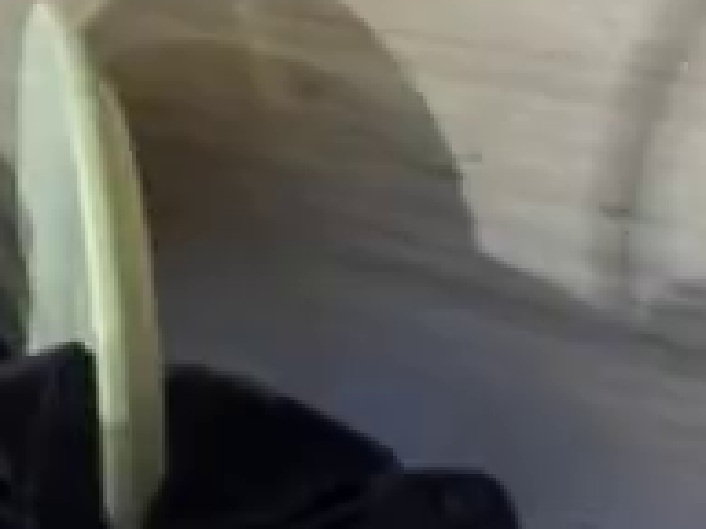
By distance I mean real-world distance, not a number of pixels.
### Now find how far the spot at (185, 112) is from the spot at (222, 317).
around 3.8cm

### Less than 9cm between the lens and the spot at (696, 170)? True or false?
false

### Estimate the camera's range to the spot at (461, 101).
around 20.5cm

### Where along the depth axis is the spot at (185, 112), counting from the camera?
around 23.4cm

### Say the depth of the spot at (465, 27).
around 20.1cm

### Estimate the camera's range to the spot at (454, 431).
around 22.3cm

